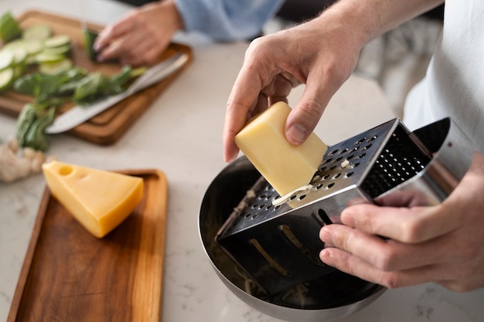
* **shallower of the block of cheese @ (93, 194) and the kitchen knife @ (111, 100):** The block of cheese
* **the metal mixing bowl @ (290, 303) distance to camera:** 75 cm
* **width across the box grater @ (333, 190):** 10 cm
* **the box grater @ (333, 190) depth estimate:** 64 cm
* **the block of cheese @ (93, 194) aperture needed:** 6 cm
